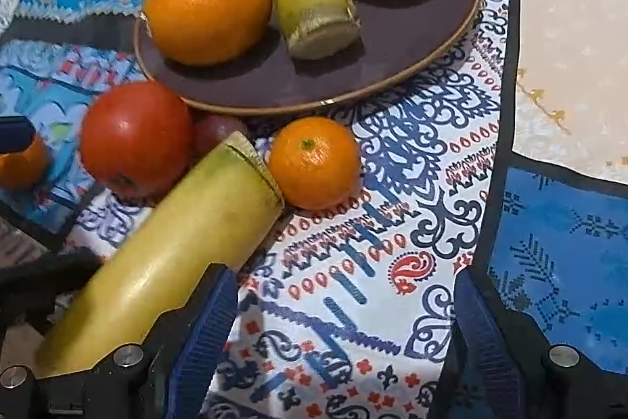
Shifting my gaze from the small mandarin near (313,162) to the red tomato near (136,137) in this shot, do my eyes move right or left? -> left
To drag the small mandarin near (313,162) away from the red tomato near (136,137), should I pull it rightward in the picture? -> yes
